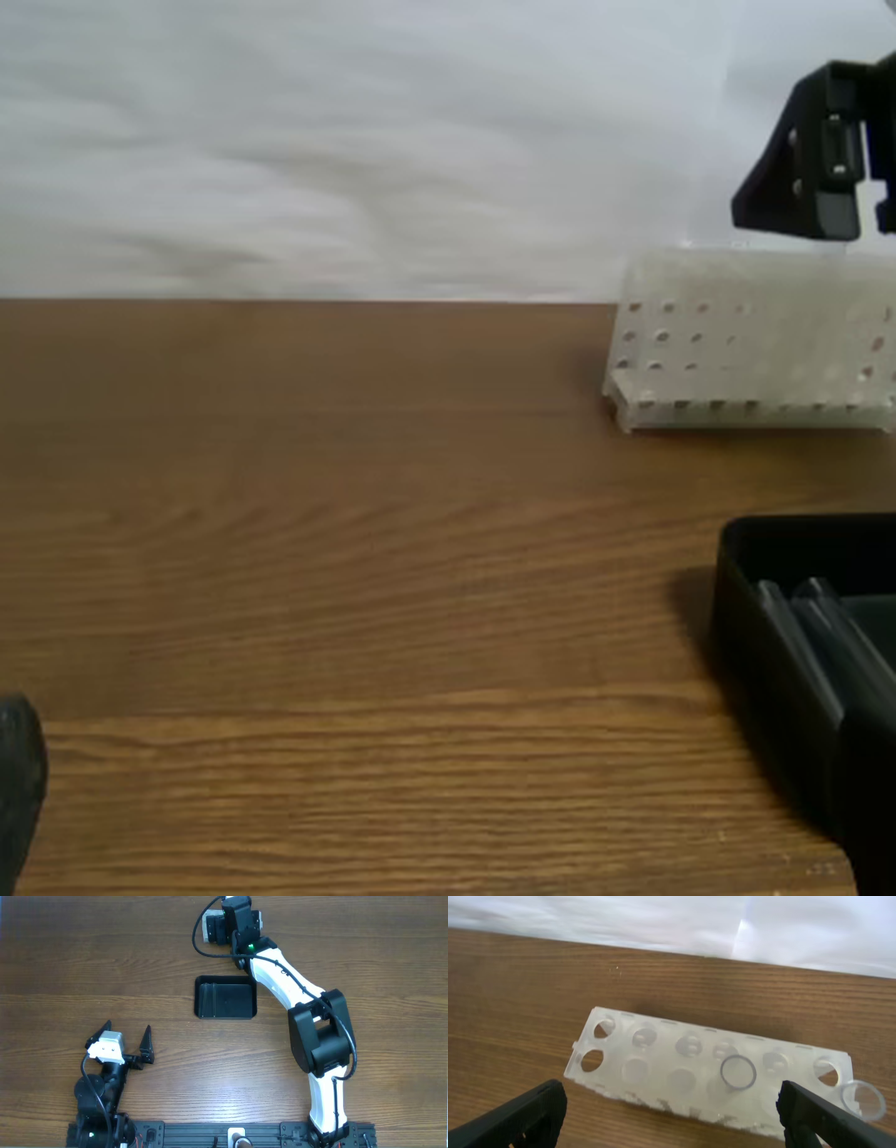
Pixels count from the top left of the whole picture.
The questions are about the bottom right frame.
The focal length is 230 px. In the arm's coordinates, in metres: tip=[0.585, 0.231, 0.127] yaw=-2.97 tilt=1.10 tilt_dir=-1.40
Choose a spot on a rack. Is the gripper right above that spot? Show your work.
Rack: at (657, 1064)
Spot straight below the gripper: (682, 1123)
Error right in the image: about -0.014 m
Error up in the image: about 0.029 m
Image right, in the arm's axes = (cos(yaw), sin(yaw)) = (cos(-2.97), sin(-2.97)) = (-0.985, -0.171)
Image up, in the arm's axes = (-sin(yaw), cos(yaw)) = (0.171, -0.985)
Move = error right * image right + error up * image up = -0.014 * (-0.985, -0.171) + 0.029 * (0.171, -0.985) = (0.019, -0.026) m
Target = tip + move = (0.585, 0.231) + (0.019, -0.026) = (0.604, 0.205) m
Distance to move = sqrt(0.019^2 + (-0.026)^2) = 0.032 m
Lined up (within 0.02 m)? 0.032 >= 0.02, so no
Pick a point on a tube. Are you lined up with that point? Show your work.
Tube: at (738, 1072)
Spot straight below the gripper: (682, 1123)
Error right in the image: about 0.039 m
Error up in the image: about 0.024 m
Image right, in the arm's axes = (cos(yaw), sin(yaw)) = (cos(-2.97), sin(-2.97)) = (-0.985, -0.171)
Image up, in the arm's axes = (-sin(yaw), cos(yaw)) = (0.171, -0.985)
Move = error right * image right + error up * image up = 0.039 * (-0.985, -0.171) + 0.024 * (0.171, -0.985) = (-0.034, -0.030) m
Target = tip + move = (0.585, 0.231) + (-0.034, -0.030) = (0.551, 0.201) m
Distance to move = sqrt((-0.034)^2 + (-0.030)^2) = 0.045 m
Lined up (within 0.02 m)? 0.045 >= 0.02, so no
